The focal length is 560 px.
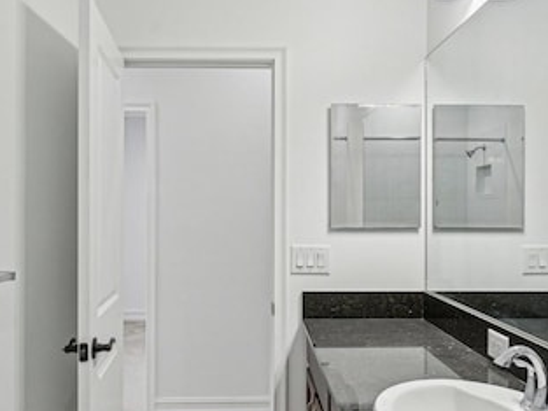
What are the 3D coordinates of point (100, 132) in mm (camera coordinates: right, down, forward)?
(-594, -252, 1925)

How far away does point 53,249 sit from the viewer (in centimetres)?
200

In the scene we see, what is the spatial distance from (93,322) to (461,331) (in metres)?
1.30

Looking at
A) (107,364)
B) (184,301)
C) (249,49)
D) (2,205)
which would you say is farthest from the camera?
(184,301)

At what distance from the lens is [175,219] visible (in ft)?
12.0

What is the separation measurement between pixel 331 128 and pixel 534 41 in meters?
0.98

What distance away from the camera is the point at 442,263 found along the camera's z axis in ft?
7.55

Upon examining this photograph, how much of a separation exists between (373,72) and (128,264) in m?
5.18

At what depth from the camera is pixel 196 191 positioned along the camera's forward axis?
366 centimetres

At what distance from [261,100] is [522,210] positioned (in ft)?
7.35

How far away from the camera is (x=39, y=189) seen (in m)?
1.85

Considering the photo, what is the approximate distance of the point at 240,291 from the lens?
12.0 ft

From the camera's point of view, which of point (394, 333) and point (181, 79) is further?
point (181, 79)

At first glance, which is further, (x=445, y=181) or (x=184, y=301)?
(x=184, y=301)

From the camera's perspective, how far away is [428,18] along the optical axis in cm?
246

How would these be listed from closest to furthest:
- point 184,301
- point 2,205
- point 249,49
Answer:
point 2,205, point 249,49, point 184,301

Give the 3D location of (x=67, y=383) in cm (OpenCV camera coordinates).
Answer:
(-80, 69, 215)

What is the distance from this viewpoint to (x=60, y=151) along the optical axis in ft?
6.76

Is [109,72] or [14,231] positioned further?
[109,72]

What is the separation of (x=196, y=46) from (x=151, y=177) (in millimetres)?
1371

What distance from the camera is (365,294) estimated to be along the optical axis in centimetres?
245

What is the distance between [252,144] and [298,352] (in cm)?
163

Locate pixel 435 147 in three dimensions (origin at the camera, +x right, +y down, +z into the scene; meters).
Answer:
(0.68, -0.24, 2.38)
